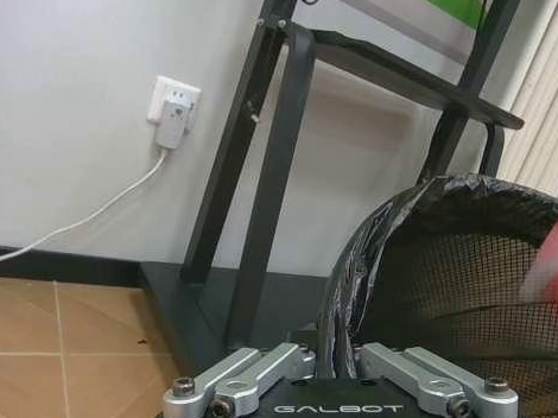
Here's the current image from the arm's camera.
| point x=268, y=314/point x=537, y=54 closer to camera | Point x=268, y=314. |
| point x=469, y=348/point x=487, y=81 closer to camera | Point x=469, y=348. |
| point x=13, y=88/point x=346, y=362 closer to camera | Point x=346, y=362. |
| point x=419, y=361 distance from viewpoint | 16.5 cm. |
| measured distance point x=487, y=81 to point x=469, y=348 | 104.9 cm. |
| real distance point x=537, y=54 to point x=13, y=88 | 109.2 cm. |
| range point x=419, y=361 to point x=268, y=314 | 74.5 cm. |
